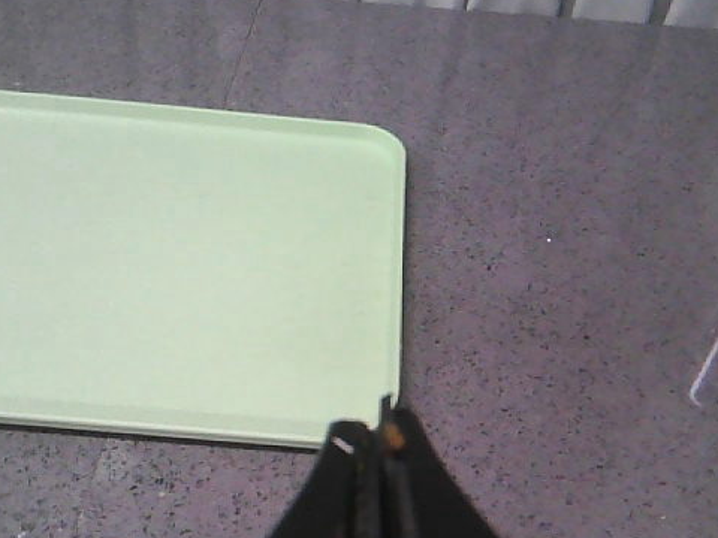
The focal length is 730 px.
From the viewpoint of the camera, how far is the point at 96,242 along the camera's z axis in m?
0.42

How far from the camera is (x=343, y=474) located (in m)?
0.09

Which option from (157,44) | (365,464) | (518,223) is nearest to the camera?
(365,464)

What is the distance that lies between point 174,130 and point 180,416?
0.777ft

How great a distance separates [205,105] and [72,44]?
0.14 m

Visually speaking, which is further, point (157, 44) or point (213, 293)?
point (157, 44)

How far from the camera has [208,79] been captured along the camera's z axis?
565 mm

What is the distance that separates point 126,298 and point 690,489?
0.955 ft

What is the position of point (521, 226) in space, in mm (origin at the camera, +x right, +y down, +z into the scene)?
(101, -27, 460)

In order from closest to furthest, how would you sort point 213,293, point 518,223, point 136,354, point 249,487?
1. point 249,487
2. point 136,354
3. point 213,293
4. point 518,223

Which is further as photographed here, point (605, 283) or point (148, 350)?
point (605, 283)

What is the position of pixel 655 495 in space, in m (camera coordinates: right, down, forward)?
(0.132, 0.101, 0.329)

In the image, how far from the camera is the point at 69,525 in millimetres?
304

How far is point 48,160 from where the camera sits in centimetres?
47.5

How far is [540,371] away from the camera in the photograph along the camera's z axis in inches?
14.83

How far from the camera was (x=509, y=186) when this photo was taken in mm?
491

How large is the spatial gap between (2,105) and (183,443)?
310 mm

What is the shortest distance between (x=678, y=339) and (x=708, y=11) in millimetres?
424

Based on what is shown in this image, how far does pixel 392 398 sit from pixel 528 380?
0.07 metres

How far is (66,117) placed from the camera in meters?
0.51

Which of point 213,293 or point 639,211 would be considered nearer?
point 213,293

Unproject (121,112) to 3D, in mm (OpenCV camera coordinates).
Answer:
(-164, -108, 513)

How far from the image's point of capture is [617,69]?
0.62m
